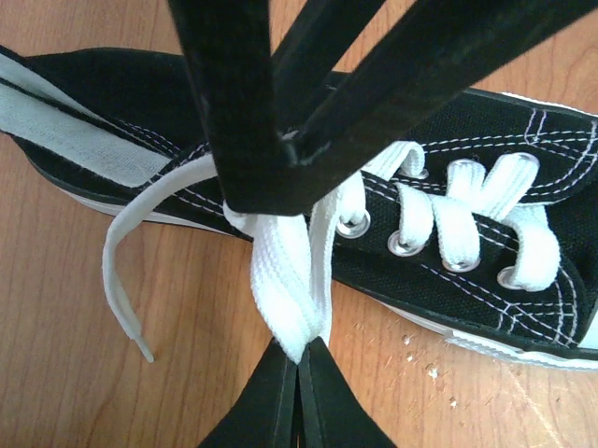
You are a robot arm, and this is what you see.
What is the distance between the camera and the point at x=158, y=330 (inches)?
5.8 in
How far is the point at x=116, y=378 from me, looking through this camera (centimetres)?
14.5 cm
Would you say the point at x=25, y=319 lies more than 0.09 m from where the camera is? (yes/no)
Yes
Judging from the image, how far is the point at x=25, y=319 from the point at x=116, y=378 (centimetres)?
4.8 cm
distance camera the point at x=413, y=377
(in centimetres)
13.7 cm
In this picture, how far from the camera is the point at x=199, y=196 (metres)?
0.106 m
